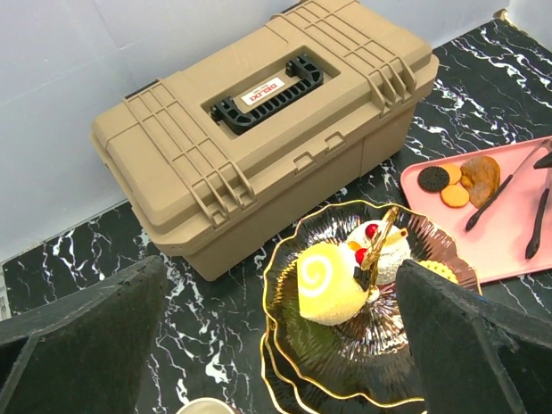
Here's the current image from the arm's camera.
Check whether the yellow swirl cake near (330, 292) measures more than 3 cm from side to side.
yes
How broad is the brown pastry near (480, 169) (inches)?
Maybe 2.4 in.
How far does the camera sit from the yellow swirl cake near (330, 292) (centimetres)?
Somewhere near 28.3 cm.
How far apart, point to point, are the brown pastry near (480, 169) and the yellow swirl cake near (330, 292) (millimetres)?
It comes to 460 mm.
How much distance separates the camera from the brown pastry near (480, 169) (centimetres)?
Maybe 62.1 cm.
